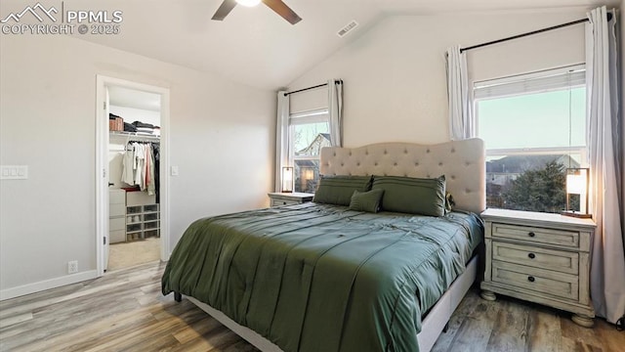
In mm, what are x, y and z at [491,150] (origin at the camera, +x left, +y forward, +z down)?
(-1933, 2943, -279)

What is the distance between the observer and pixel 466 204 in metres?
2.88

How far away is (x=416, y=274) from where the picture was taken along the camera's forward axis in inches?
53.9

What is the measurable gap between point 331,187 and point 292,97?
2.07 m

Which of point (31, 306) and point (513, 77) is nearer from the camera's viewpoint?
point (31, 306)

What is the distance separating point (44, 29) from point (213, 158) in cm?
210

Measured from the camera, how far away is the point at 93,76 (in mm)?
2906

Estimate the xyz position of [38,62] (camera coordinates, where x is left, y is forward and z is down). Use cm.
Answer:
(261, 260, -108)

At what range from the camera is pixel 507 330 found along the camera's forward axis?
197cm

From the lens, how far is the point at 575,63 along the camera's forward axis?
2.41 m

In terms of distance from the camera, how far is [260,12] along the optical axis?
3.05 metres

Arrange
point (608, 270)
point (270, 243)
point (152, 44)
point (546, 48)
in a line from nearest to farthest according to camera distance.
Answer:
1. point (270, 243)
2. point (608, 270)
3. point (546, 48)
4. point (152, 44)

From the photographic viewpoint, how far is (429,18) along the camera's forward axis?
3234 millimetres

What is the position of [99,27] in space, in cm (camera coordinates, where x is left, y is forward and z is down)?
(217, 278, -151)

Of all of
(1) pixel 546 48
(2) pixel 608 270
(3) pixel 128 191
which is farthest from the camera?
(3) pixel 128 191

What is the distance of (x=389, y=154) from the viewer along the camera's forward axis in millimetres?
3467

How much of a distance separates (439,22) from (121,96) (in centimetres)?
454

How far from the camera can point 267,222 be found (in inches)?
83.7

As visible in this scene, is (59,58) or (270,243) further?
(59,58)

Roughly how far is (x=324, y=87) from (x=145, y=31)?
2373mm

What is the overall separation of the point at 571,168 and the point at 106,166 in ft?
15.4

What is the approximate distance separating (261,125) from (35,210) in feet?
9.57
